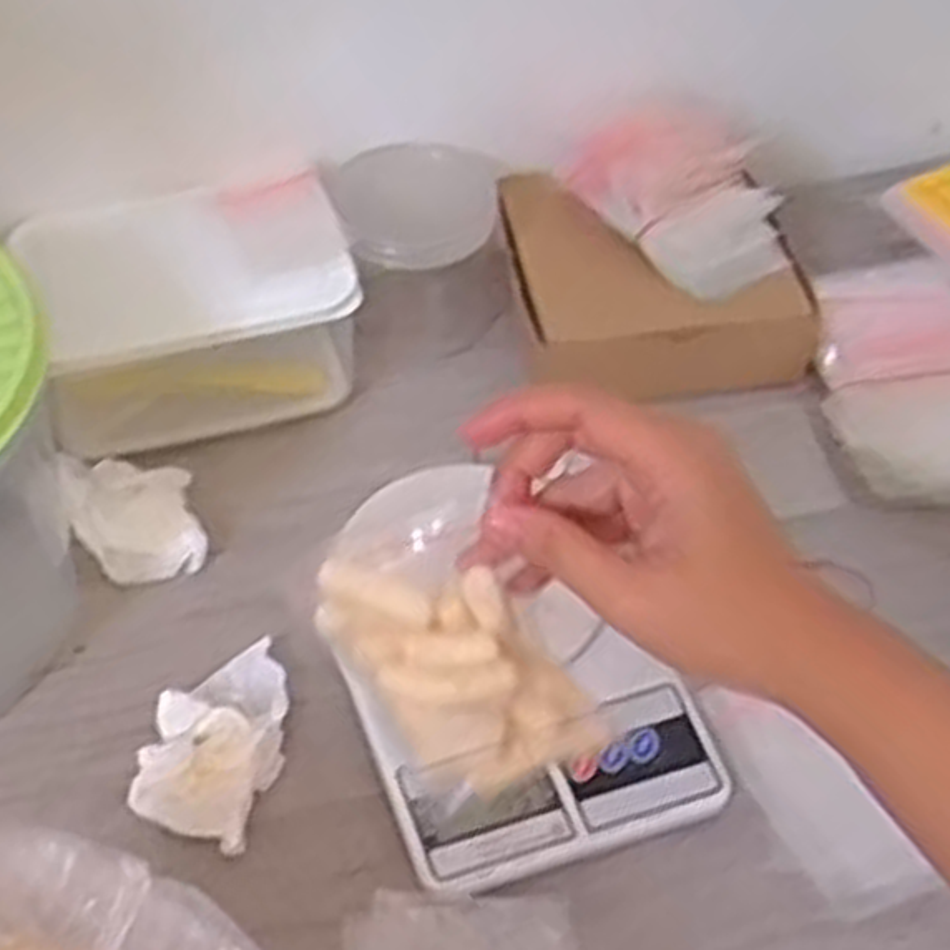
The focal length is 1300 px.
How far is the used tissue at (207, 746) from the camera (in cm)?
62.4
